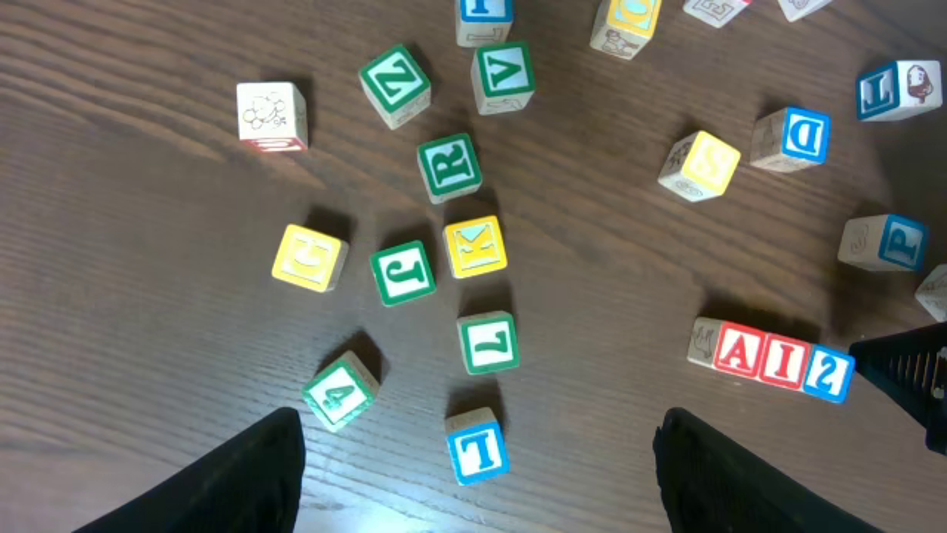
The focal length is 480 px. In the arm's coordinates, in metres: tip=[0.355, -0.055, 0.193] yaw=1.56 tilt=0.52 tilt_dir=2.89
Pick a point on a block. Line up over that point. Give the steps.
Block: at (395, 83)
Where the gripper would land: (430, 335)
Offset right in the picture ≈ -0.023 m
Offset up in the picture ≈ 0.142 m
Picture right, in the arm's axes = (cos(yaw), sin(yaw)) = (cos(1.56), sin(1.56)) = (0.011, 1.000)
Picture up, in the arm's axes = (-sin(yaw), cos(yaw)) = (-1.000, 0.011)
Move = offset right × picture right + offset up × picture up = -0.023 × (0.011, 1.000) + 0.142 × (-1.000, 0.011) = (-0.142, -0.021) m
Goal = tip + move = (0.355, -0.055) + (-0.142, -0.021) = (0.213, -0.076) m
Length of the move = √((-0.142)² + (-0.021)²) = 0.144 m
Lined up already (within 0.02 m)? 0.144 ≥ 0.02, so no
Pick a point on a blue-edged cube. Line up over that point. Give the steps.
Blue-edged cube: at (475, 434)
Where the gripper would land: (430, 335)
Offset right in the picture ≈ 0.025 m
Offset up in the picture ≈ -0.052 m
Picture right, in the arm's axes = (cos(yaw), sin(yaw)) = (cos(1.56), sin(1.56)) = (0.011, 1.000)
Picture up, in the arm's axes = (-sin(yaw), cos(yaw)) = (-1.000, 0.011)
Move = offset right × picture right + offset up × picture up = 0.025 × (0.011, 1.000) + (-0.052) × (-1.000, 0.011) = (0.052, 0.024) m
Goal = tip + move = (0.355, -0.055) + (0.052, 0.024) = (0.407, -0.031) m
Length of the move = √(0.052² + 0.024²) = 0.057 m
Lined up already (within 0.02 m)? 0.057 ≥ 0.02, so no
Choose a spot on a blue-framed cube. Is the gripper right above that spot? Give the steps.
Blue-framed cube: at (826, 384)
Where the gripper would land: (430, 335)
Offset right in the picture ≈ 0.239 m
Offset up in the picture ≈ -0.026 m
Picture right, in the arm's axes = (cos(yaw), sin(yaw)) = (cos(1.56), sin(1.56)) = (0.011, 1.000)
Picture up, in the arm's axes = (-sin(yaw), cos(yaw)) = (-1.000, 0.011)
Move = offset right × picture right + offset up × picture up = 0.239 × (0.011, 1.000) + (-0.026) × (-1.000, 0.011) = (0.029, 0.239) m
Goal = tip + move = (0.355, -0.055) + (0.029, 0.239) = (0.384, 0.184) m
Length of the move = √(0.029² + 0.239²) = 0.241 m
Lined up (within 0.02 m)? 0.241 ≥ 0.02, so no
